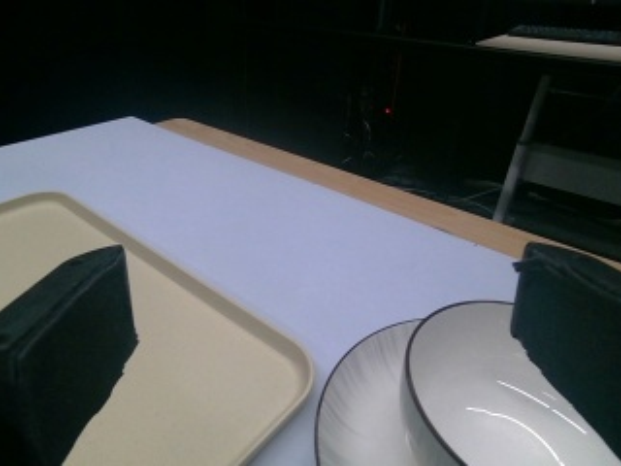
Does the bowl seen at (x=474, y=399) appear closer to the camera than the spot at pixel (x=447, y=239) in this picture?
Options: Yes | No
Yes
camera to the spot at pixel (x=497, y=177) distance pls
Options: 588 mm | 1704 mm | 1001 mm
1704 mm
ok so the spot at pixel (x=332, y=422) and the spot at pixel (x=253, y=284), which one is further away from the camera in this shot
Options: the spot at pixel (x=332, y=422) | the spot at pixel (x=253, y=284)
the spot at pixel (x=253, y=284)
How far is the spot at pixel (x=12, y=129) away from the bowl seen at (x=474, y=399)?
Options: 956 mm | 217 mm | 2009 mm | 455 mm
956 mm
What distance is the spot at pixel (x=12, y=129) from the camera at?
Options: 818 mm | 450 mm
818 mm
